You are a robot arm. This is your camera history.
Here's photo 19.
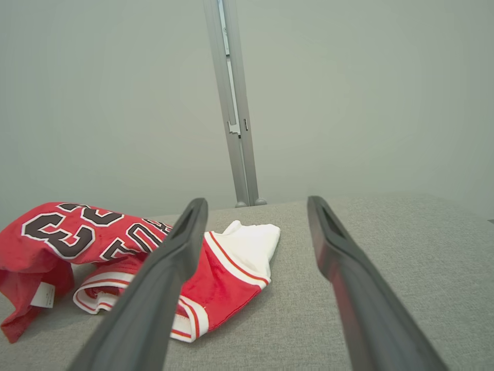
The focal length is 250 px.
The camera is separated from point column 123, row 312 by 60mm.
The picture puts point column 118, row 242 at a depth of 284mm.
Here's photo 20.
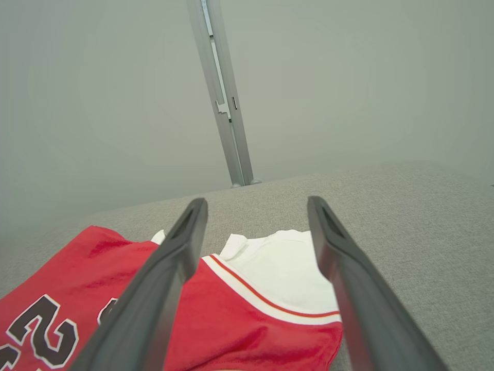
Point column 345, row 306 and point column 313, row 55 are 727mm apart.
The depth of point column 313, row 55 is 670mm.
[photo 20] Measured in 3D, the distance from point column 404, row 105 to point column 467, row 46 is 214mm.
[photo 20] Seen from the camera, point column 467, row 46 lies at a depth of 657mm.
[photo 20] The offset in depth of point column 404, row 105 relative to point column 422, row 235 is 433mm.
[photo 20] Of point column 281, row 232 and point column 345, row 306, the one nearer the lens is point column 345, row 306.
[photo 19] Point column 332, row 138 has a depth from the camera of 758mm.
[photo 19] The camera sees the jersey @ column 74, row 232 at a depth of 283mm.
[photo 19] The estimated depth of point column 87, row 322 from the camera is 283mm.
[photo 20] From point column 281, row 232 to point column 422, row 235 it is 165mm.
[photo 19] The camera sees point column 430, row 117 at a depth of 727mm.
